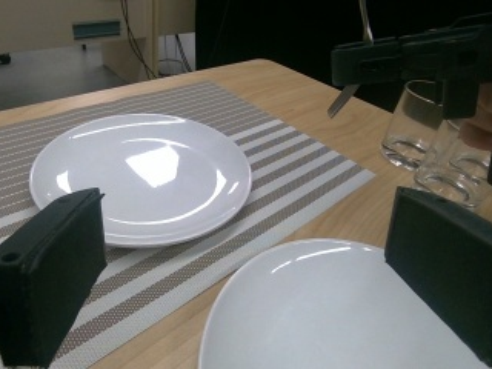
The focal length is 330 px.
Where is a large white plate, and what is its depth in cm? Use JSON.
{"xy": [166, 166], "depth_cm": 34.0}
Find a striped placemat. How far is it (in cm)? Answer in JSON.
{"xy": [305, 176], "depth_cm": 35.9}
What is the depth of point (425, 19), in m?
1.006
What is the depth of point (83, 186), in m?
0.303
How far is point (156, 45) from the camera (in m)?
1.612
